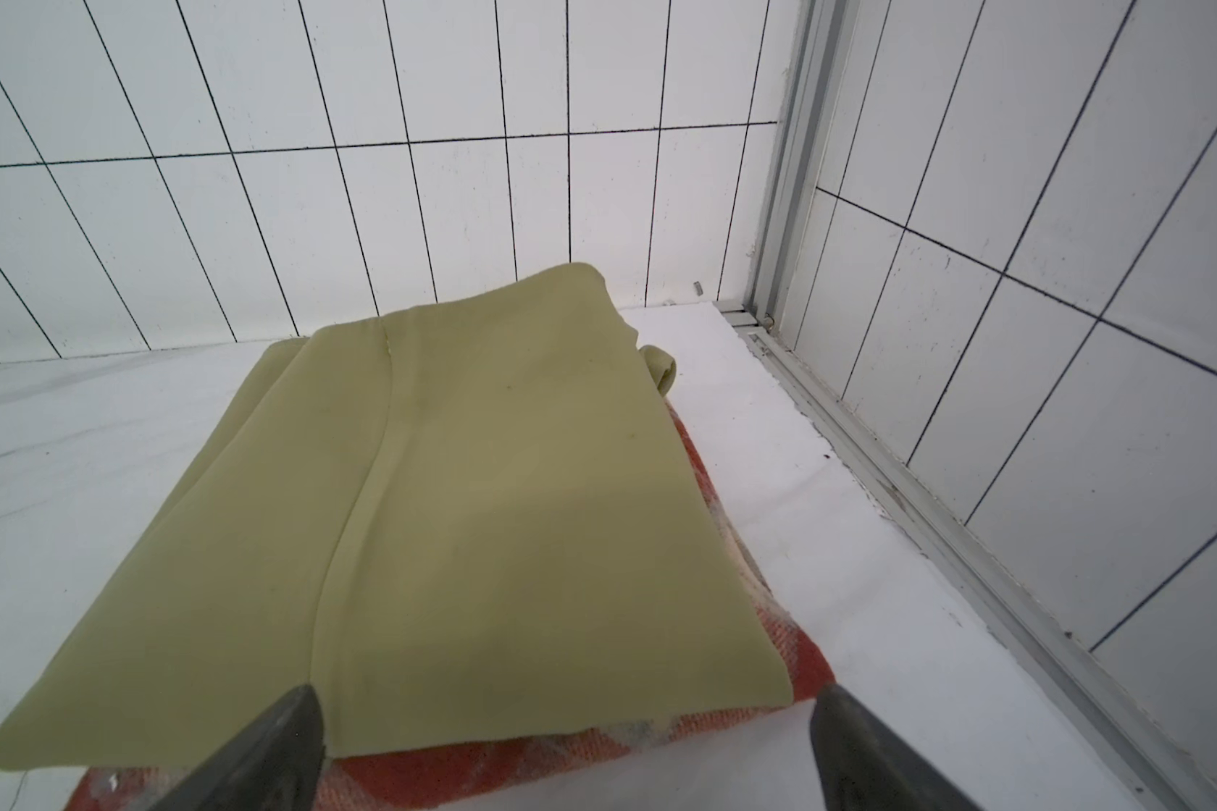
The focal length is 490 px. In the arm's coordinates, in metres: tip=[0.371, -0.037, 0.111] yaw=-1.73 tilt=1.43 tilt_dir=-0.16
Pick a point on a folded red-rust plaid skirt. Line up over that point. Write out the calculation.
Folded red-rust plaid skirt: pixel (491, 767)
Spot straight below the gripper: below the picture
Gap right in the picture ≈ -0.027 m
Gap up in the picture ≈ 0.022 m
Picture right, in the arm's axes = (cos(yaw), sin(yaw)) = (cos(-1.73), sin(-1.73)) = (-0.159, -0.987)
Picture up, in the arm's axes = (-sin(yaw), cos(yaw)) = (0.987, -0.159)
Move = gap right × picture right + gap up × picture up = -0.027 × (-0.159, -0.987) + 0.022 × (0.987, -0.159) = (0.026, 0.023) m
Goal = tip + move = (0.371, -0.037) + (0.026, 0.023) = (0.397, -0.014) m
Length of the move = √(0.026² + 0.023²) = 0.035 m
Lined up before moving (within 0.02 m)? 0.035 ≥ 0.02, so no
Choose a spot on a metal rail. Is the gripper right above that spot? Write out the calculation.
Metal rail: pixel (942, 526)
Spot straight below the gripper: below the picture
Gap right in the picture ≈ 0.233 m
Gap up in the picture ≈ 0.175 m
Picture right, in the arm's axes = (cos(yaw), sin(yaw)) = (cos(-1.73), sin(-1.73)) = (-0.159, -0.987)
Picture up, in the arm's axes = (-sin(yaw), cos(yaw)) = (0.987, -0.159)
Move = gap right × picture right + gap up × picture up = 0.233 × (-0.159, -0.987) + 0.175 × (0.987, -0.159) = (0.136, -0.258) m
Goal = tip + move = (0.371, -0.037) + (0.136, -0.258) = (0.507, -0.295) m
Length of the move = √(0.136² + (-0.258)²) = 0.292 m
Lined up (within 0.02 m)? 0.292 ≥ 0.02, so no
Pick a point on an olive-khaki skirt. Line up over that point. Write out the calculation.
Olive-khaki skirt: pixel (455, 526)
Spot straight below the gripper: below the picture
Gap right in the picture ≈ -0.041 m
Gap up in the picture ≈ 0.071 m
Picture right, in the arm's axes = (cos(yaw), sin(yaw)) = (cos(-1.73), sin(-1.73)) = (-0.159, -0.987)
Picture up, in the arm's axes = (-sin(yaw), cos(yaw)) = (0.987, -0.159)
Move = gap right × picture right + gap up × picture up = -0.041 × (-0.159, -0.987) + 0.071 × (0.987, -0.159) = (0.077, 0.029) m
Goal = tip + move = (0.371, -0.037) + (0.077, 0.029) = (0.448, -0.008) m
Length of the move = √(0.077² + 0.029²) = 0.082 m
Lined up before moving (within 0.02 m)? 0.082 ≥ 0.02, so no
